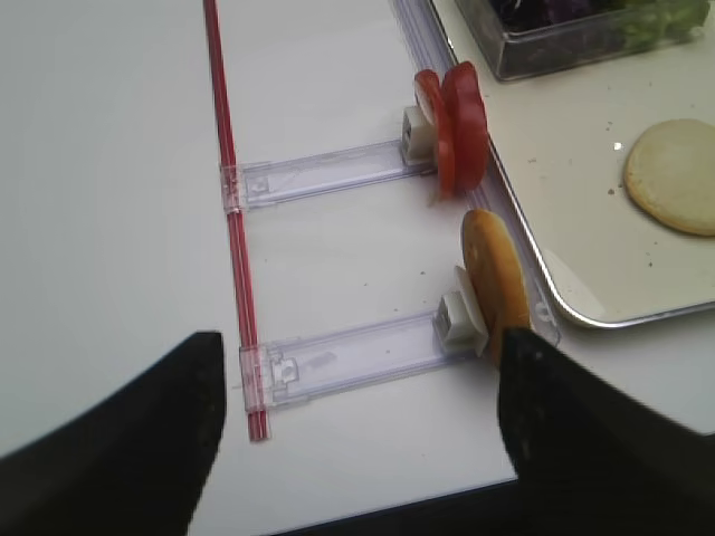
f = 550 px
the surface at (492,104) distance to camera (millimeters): 421
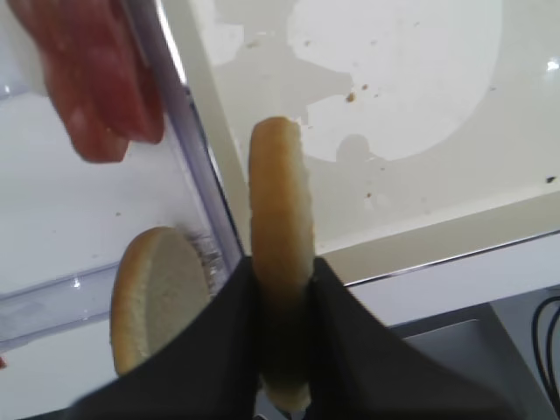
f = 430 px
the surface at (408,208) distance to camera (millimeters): 250
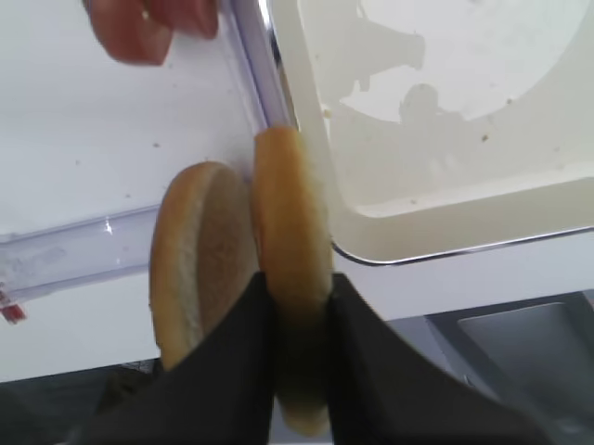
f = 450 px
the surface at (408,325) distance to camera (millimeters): 497
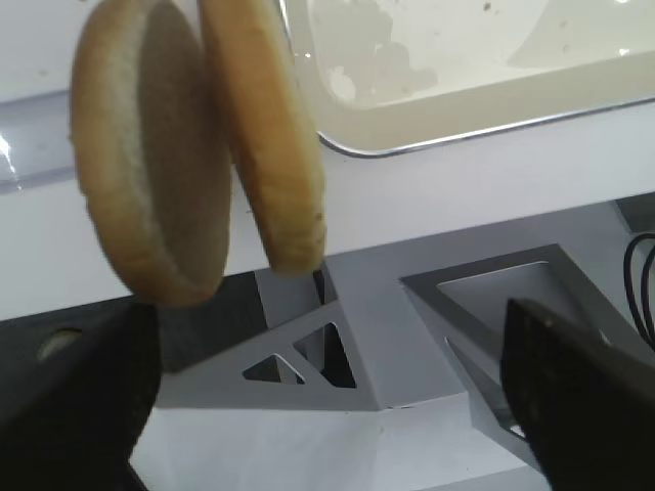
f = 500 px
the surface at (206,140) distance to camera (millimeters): 158
